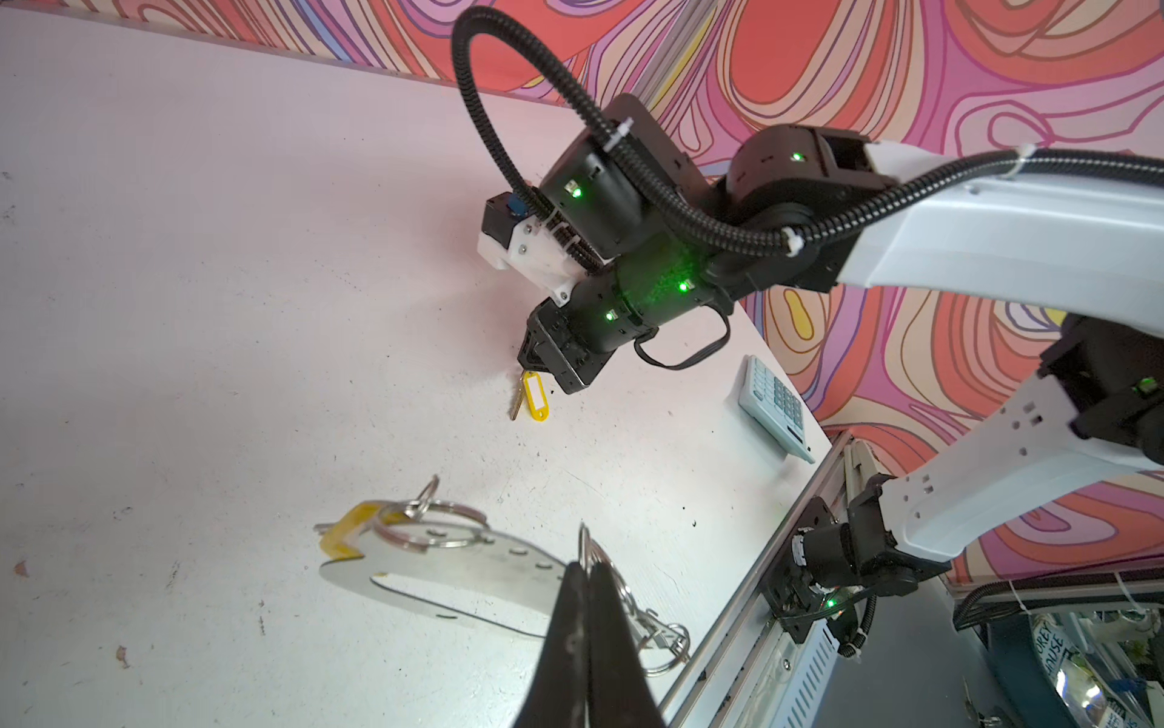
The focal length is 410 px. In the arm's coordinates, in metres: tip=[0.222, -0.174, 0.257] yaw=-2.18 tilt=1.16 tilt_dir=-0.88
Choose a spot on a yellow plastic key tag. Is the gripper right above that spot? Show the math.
Yellow plastic key tag: at (535, 392)
Going straight down, the gripper lands at: (384, 641)
Error right in the image ≈ 0.086 m
Error up in the image ≈ 0.193 m
Image right, in the arm's axes = (cos(yaw), sin(yaw)) = (cos(-2.18), sin(-2.18)) = (-0.572, -0.820)
Image up, in the arm's axes = (-sin(yaw), cos(yaw)) = (0.820, -0.572)
Move = error right × image right + error up × image up = 0.086 × (-0.572, -0.820) + 0.193 × (0.820, -0.572) = (0.109, -0.181) m
New position = tip + move = (0.222, -0.174) + (0.109, -0.181) = (0.331, -0.355) m
Distance to move = √(0.109² + (-0.181)²) = 0.211 m
Lined up (within 0.02 m)? 0.211 ≥ 0.02, so no
